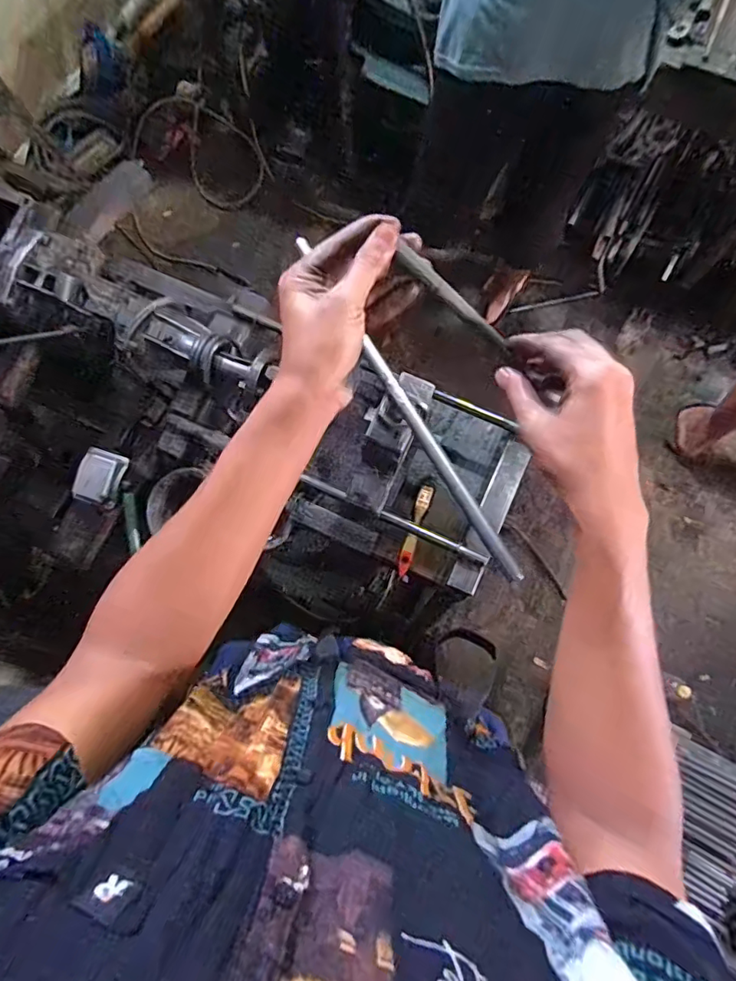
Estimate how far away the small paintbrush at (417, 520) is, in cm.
84.4
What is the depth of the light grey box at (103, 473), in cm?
86.9
